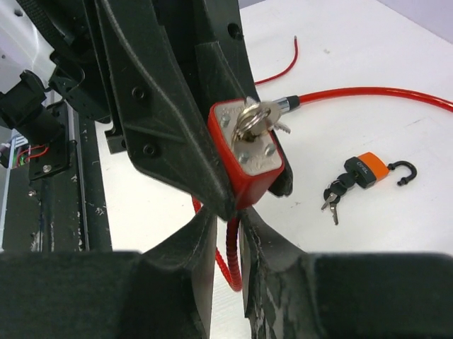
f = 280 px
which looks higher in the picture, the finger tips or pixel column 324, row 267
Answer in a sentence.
In the picture, the finger tips appear higher than pixel column 324, row 267.
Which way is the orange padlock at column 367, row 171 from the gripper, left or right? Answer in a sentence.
In this image, the orange padlock at column 367, row 171 sits on the gripper's right.
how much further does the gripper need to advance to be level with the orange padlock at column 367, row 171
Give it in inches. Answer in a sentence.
The forward distance from the fingertips along the approach axis to the orange padlock at column 367, row 171 is 6 inches.
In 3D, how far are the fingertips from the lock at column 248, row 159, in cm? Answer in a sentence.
The lock at column 248, row 159 sits 6 centimetres from the gripper's fingertips.
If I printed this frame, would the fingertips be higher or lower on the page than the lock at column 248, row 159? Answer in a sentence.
The fingertips are lower in the frame.
